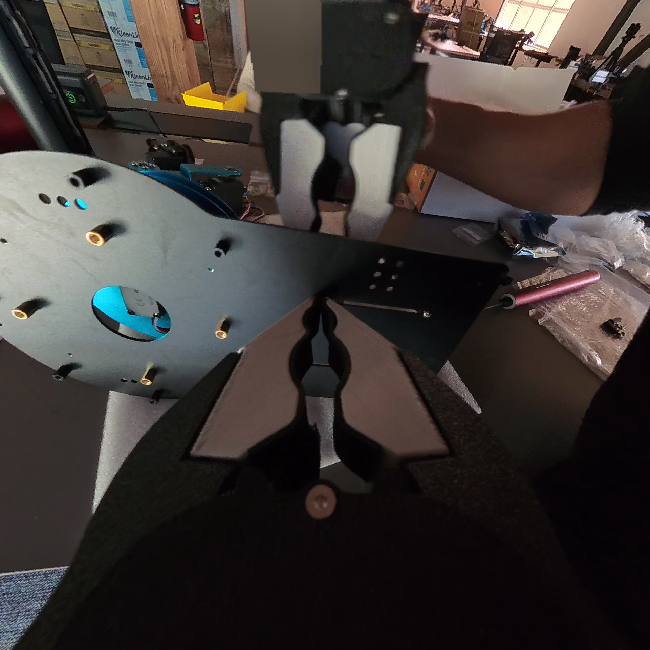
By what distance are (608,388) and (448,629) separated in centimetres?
26.4

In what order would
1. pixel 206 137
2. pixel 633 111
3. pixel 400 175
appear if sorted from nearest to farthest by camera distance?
pixel 400 175 → pixel 633 111 → pixel 206 137

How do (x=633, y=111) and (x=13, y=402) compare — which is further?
(x=633, y=111)

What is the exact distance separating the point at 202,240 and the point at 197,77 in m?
2.912

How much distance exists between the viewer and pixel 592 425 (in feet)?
0.680

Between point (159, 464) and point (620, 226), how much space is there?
633mm

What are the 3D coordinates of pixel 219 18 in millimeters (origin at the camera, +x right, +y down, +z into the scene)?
(-1347, -3916, 3484)

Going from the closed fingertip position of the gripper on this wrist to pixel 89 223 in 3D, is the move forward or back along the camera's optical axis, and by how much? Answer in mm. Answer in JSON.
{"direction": "back", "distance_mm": 33}

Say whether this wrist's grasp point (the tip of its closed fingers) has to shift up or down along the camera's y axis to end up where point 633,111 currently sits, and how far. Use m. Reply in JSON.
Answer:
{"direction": "up", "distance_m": 0.155}

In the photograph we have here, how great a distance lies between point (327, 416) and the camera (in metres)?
0.213

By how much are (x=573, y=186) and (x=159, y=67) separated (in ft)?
9.183

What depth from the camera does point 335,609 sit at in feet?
0.130

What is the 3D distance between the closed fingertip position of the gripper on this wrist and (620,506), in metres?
0.226

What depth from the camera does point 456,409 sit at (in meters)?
0.075

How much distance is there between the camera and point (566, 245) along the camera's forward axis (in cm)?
41.2

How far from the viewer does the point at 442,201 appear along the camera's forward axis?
41.1 centimetres

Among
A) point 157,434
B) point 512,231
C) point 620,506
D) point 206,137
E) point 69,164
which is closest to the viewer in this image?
point 157,434

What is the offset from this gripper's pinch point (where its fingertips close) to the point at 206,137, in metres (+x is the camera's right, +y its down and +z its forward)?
(-0.218, -0.330, 0.349)

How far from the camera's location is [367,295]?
0.503ft

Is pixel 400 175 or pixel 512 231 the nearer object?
pixel 400 175

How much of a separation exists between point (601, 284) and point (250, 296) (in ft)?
1.555

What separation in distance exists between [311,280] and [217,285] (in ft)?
0.162

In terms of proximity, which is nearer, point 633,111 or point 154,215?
point 154,215

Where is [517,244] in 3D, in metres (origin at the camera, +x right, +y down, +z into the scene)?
(0.268, -0.112, 0.379)

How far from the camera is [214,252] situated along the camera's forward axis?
0.130 metres

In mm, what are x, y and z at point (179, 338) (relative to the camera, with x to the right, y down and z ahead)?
(-89, 8, 166)

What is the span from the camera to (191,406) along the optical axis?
7.5cm
